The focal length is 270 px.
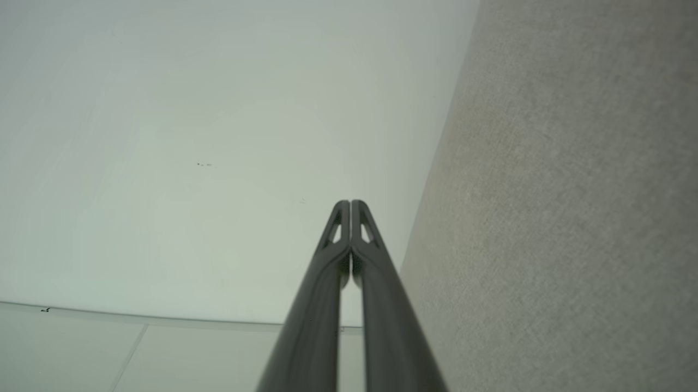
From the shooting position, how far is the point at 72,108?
1.795ft

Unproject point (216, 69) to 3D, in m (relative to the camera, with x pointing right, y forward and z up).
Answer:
(-0.270, 0.544, 0.255)

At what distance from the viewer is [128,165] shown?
62.0 centimetres

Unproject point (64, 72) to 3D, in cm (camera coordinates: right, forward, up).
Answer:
(-57.9, 51.2, 24.8)

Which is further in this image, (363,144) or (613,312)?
(363,144)

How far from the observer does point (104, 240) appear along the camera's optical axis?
0.739 m

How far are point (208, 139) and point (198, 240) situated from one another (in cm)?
29.8

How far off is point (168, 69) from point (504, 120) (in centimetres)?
62.8

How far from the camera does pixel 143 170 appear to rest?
62.6 centimetres

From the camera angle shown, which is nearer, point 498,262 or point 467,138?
point 498,262

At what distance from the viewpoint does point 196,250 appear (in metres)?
0.752

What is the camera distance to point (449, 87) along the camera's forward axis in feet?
1.811

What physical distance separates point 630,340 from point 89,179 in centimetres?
93.8

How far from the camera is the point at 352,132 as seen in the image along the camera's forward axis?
24.00 inches

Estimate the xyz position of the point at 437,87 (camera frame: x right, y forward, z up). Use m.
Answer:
(0.189, 0.554, 0.222)

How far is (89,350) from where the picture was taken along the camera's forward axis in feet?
2.364

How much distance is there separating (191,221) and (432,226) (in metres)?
0.626

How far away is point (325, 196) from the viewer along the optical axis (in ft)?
2.287

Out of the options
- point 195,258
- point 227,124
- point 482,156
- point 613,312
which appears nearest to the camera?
point 613,312

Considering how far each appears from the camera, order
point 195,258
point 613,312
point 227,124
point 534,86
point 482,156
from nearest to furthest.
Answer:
point 613,312 → point 534,86 → point 482,156 → point 227,124 → point 195,258

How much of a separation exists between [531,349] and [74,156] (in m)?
0.899

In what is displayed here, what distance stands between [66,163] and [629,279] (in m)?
0.948
